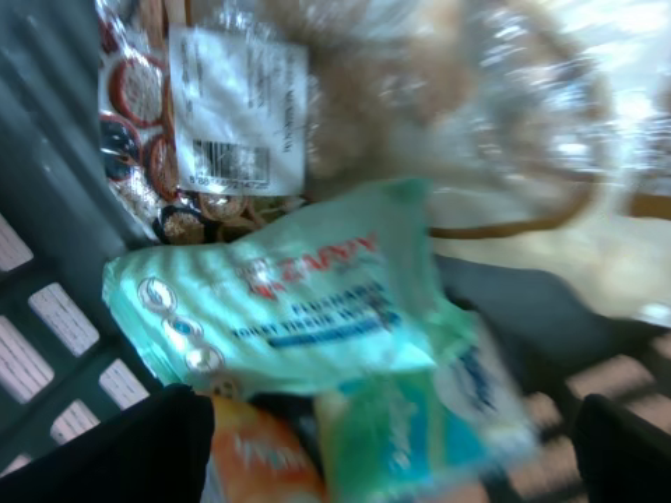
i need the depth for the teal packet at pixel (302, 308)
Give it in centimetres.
14.8 cm
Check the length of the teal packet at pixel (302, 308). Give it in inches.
4.5 in
